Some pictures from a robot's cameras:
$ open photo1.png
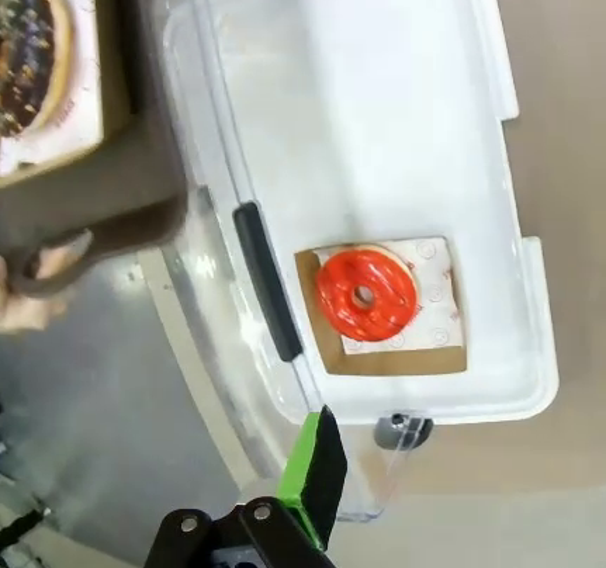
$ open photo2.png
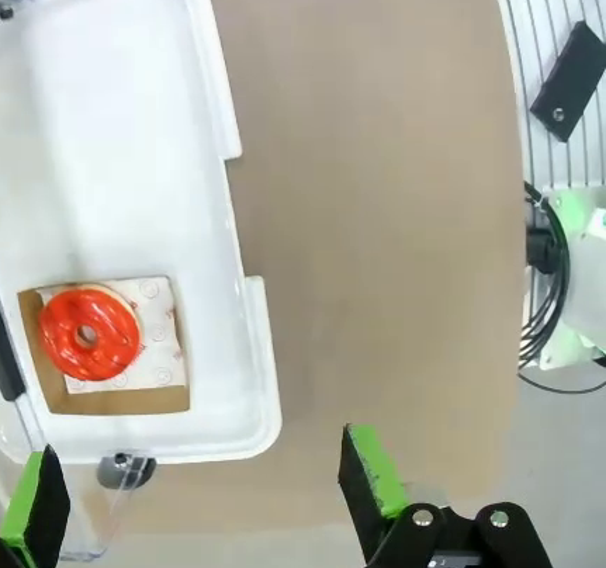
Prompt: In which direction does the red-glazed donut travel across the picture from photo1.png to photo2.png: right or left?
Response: left

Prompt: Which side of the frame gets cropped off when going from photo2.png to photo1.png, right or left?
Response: right

